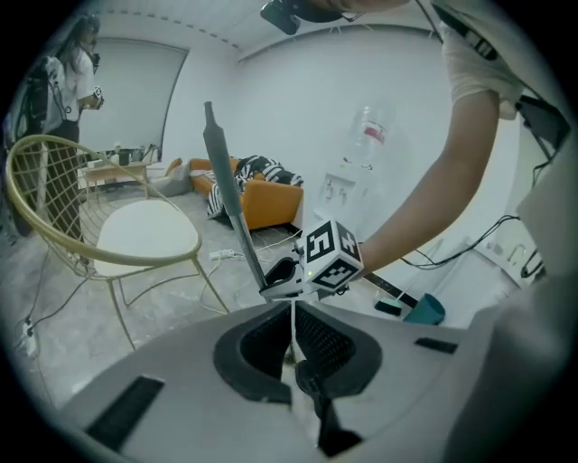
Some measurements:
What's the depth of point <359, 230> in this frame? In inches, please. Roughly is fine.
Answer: ~46 in
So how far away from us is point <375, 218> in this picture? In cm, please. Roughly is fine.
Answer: ~107 cm
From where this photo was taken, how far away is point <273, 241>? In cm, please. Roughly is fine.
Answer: ~137 cm
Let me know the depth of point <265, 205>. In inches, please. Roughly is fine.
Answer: ~45 in
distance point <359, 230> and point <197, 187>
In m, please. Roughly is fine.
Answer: ~2.08 m
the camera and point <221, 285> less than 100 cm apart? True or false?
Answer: true
